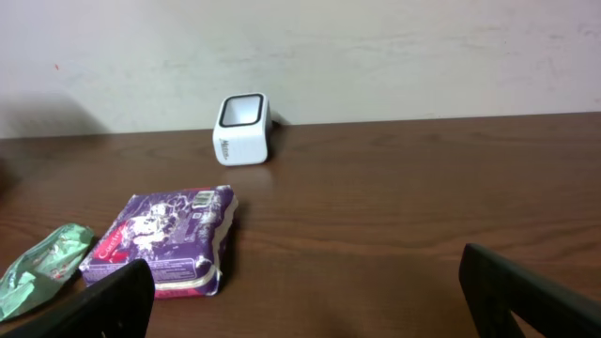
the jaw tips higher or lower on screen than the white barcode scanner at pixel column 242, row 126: Lower.
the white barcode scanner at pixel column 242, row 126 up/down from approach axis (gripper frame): Down: 73 mm.
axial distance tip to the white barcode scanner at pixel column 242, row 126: 405 mm.
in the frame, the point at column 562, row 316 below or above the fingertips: Below.
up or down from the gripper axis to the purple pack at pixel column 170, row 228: Down.
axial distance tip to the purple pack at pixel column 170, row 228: 175 mm.
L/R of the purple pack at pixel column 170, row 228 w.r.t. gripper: Left.
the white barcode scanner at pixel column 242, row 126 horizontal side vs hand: Left.
